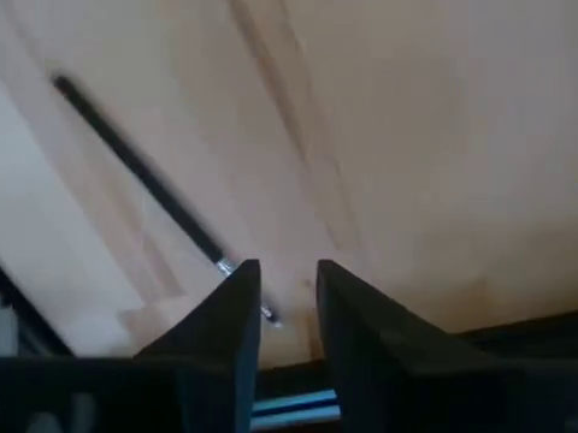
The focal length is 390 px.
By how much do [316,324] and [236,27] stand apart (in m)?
0.151

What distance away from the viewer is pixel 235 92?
155mm

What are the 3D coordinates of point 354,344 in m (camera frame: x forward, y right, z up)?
(0.079, 0.013, -0.026)

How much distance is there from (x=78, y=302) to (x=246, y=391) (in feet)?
0.624

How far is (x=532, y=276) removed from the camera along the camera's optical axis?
19.1 centimetres

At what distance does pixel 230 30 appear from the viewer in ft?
0.473

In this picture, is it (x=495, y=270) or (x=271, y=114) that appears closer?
(x=271, y=114)

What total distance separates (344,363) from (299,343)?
144mm

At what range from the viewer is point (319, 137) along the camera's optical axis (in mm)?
163

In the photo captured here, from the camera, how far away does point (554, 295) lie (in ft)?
0.640

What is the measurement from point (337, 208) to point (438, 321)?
8.5 cm

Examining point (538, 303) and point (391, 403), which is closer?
point (391, 403)

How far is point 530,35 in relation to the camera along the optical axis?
141mm

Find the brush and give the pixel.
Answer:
[153,185]

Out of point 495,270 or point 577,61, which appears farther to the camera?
point 495,270

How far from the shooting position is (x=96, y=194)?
182 mm

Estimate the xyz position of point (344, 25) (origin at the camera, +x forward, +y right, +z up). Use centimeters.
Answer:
(14.2, 2.0, 6.9)

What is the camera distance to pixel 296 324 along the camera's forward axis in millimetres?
215
